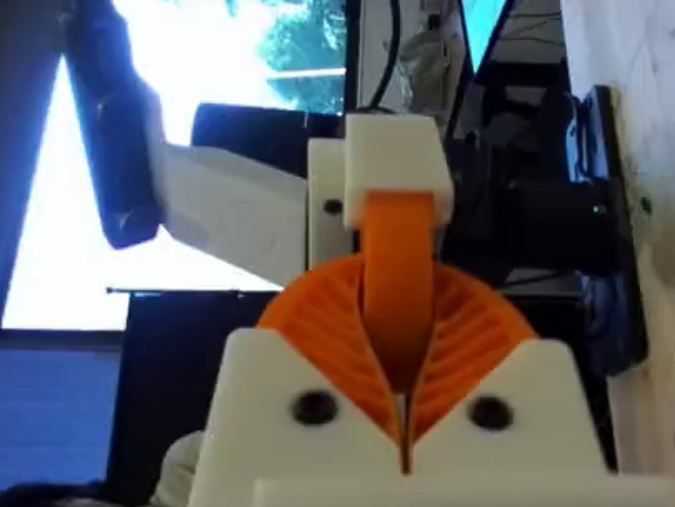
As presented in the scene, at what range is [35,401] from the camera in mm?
2192

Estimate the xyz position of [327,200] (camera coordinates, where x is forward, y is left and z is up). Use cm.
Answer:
(26.3, 0.4, 2.3)

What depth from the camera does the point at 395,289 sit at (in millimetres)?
140

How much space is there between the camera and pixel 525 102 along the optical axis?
1.995 meters

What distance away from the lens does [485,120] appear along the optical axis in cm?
197.2

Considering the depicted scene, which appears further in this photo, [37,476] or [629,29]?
[37,476]

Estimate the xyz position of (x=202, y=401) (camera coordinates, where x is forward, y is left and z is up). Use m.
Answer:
(1.835, 0.391, -0.432)

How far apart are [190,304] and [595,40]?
1.662 metres

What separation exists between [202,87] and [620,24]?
252.3 cm

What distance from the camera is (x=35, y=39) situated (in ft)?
8.925

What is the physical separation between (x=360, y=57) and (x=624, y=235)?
95.17 inches

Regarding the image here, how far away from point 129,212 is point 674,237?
29.3cm

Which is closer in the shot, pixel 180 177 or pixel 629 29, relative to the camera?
pixel 180 177

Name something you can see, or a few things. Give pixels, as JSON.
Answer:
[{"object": "bright window", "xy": [254, 57]}]

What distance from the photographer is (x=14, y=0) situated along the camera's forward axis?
2773 mm

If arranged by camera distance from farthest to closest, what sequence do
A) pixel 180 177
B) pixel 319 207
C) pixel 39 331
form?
pixel 39 331 > pixel 180 177 > pixel 319 207

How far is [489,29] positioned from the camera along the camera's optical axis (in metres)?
0.893

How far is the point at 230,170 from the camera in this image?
308 millimetres
